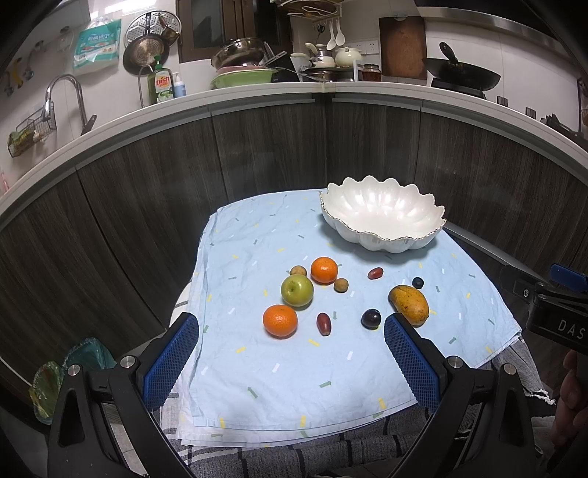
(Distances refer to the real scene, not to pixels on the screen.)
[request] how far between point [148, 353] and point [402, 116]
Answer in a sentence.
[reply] The distance is about 742 mm.
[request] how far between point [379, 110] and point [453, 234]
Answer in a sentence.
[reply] The distance is about 452 mm.
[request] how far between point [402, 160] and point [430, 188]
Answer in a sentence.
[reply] The distance is about 124 mm.
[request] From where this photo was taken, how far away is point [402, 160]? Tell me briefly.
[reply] 606 mm.
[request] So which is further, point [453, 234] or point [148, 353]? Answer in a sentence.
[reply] Point [453, 234] is further away.
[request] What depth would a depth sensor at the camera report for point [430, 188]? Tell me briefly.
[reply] About 575 mm.
